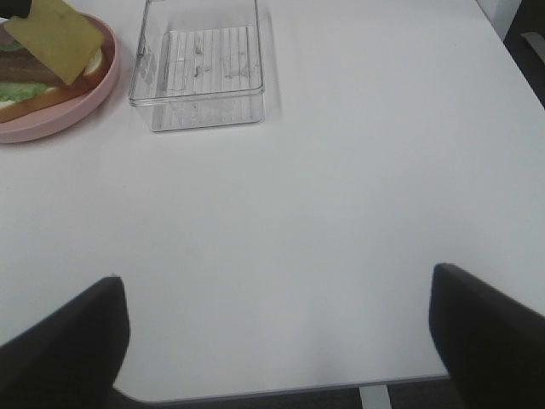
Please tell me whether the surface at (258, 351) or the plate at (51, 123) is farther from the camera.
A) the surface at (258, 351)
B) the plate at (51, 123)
B
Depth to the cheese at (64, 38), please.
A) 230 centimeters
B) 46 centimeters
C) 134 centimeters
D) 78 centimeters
B
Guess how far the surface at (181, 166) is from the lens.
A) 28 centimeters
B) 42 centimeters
B
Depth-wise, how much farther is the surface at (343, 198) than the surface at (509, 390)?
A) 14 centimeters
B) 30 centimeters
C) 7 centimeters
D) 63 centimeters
B
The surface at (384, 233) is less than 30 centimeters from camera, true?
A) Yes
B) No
B
